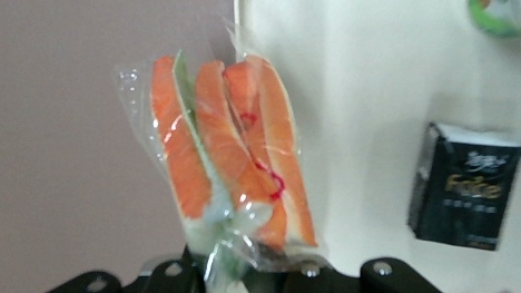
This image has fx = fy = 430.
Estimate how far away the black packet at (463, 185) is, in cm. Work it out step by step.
Physical span: about 7.3 cm
Edge pixels: (450, 244), (477, 130)
Apparent span = sqrt((477 - 450)^2 + (244 - 130)^2) = 117 px
Depth = focal length * physical span / apparent span = 430 * 7.3 / 117 = 26.8 cm
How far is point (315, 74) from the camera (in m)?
0.281
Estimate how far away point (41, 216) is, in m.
0.313
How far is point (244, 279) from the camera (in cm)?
11.7
